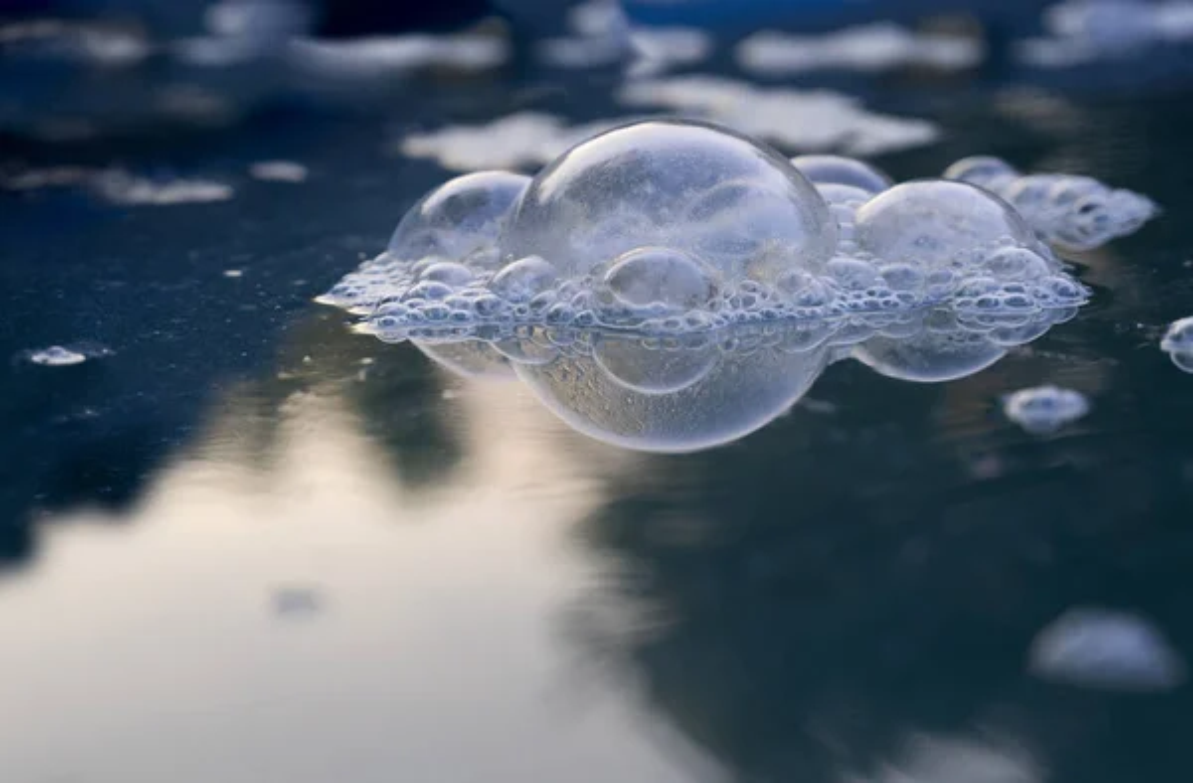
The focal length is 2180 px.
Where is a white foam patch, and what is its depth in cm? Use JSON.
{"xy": [782, 116], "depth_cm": 48.6}
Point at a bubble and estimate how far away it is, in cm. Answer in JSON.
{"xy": [673, 201], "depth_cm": 31.8}
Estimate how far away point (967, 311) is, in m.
0.320
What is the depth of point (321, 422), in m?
0.282
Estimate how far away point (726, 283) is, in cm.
31.9
